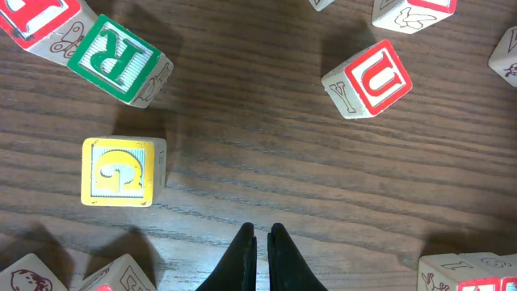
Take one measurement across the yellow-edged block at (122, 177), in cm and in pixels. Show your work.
Physical span ≈ 3.1 cm
Opposite edges: (122, 205), (124, 137)
Span in the image = √((124 − 122)² + (205 − 137)²) = 68 px
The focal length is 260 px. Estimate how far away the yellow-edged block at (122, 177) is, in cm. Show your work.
Depth = focal length × physical span / span in the image = 260 × 3.1 / 68 = 11.9 cm
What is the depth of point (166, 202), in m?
0.150
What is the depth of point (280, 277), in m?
0.061
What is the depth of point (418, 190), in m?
0.176
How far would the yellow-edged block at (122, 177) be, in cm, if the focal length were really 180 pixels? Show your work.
Depth = focal length × physical span / span in the image = 180 × 3.1 / 68 = 8.2 cm
